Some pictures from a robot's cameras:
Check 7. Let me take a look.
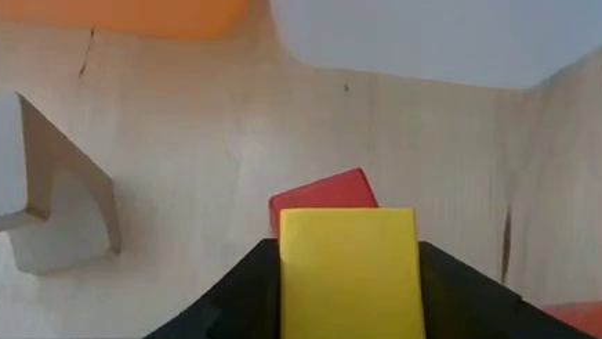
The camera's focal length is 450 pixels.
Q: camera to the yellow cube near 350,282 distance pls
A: Somewhere near 9 cm.
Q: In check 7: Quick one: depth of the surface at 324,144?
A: I'd estimate 17 cm.
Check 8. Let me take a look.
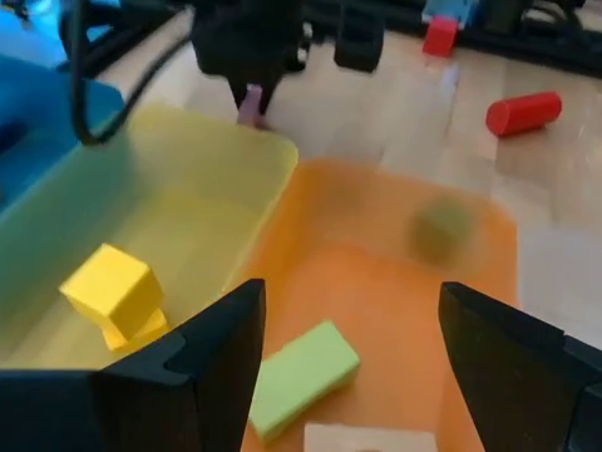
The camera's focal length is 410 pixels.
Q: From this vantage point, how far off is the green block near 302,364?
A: Looks like 20 cm.
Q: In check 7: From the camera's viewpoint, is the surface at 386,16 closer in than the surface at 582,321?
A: nope
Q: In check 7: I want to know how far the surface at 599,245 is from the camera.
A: Looks like 16 cm.
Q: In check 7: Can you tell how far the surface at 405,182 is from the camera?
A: 16 cm.
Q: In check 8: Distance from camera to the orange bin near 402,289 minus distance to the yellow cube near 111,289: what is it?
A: By about 8 cm.
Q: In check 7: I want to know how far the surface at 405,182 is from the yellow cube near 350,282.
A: Straight line: 8 cm.
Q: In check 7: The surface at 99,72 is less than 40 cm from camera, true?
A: yep
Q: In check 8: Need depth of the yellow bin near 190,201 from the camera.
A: That's 31 cm.
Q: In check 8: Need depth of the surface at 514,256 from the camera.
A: Somewhere near 21 cm.
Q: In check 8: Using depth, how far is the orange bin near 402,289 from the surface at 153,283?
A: Estimated: 15 cm.
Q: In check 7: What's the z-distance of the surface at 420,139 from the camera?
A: 17 cm, roughly.
